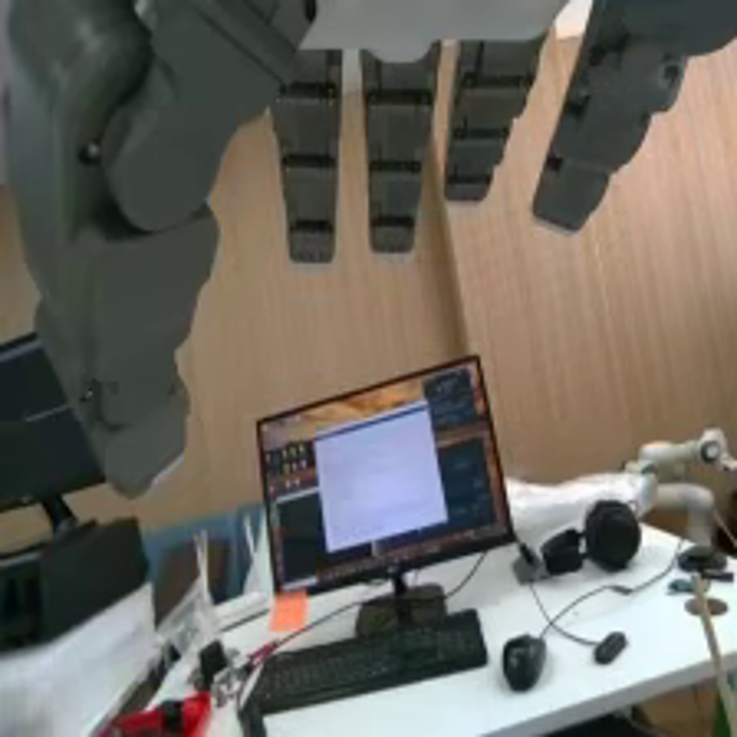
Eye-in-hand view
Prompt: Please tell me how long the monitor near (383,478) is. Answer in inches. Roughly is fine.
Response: It's about 20 inches long.

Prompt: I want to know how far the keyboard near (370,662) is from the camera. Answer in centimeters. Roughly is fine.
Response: Maybe 81 centimeters.

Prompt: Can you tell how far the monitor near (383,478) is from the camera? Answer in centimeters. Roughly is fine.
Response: It's 100 centimeters away.

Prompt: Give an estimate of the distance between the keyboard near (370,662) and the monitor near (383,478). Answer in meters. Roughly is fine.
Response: ~0.29 meters

